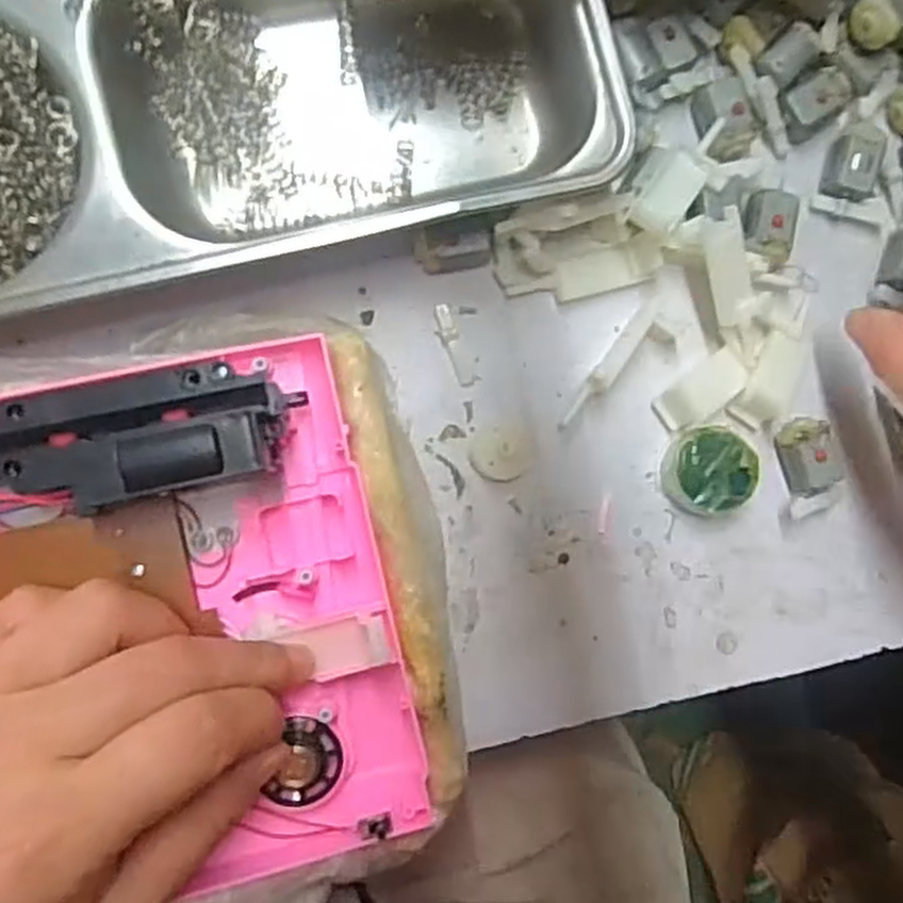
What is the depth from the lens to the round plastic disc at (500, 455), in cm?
30.8
